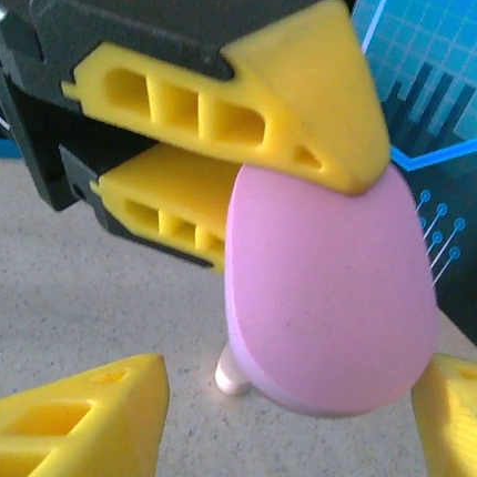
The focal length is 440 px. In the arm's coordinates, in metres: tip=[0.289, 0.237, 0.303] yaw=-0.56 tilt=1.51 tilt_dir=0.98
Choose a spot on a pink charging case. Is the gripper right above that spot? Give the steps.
Pink charging case: pixel (326, 288)
Where the gripper would land: (289, 376)
Error right in the picture: about -0.004 m
Error up in the picture: about -0.005 m (measured in the arm's xy plane; from this camera angle, the point appears above the landing spot)
Picture right, in the arm's axes = (cos(yaw), sin(yaw)) = (cos(-0.56), sin(-0.56)) = (0.847, -0.531)
Picture up, in the arm's axes = (-sin(yaw), cos(yaw)) = (0.531, 0.847)
Move = error right * picture right + error up * picture up = -0.004 * (0.847, -0.531) + (-0.005) * (0.531, 0.847) = (-0.006, -0.002) m
New position = tip + move = (0.289, 0.237) + (-0.006, -0.002) = (0.283, 0.235) m
Distance to move = sqrt((-0.006)^2 + (-0.002)^2) = 0.006 m
Lined up (within 0.02 m)? 0.006 < 0.02, so yes
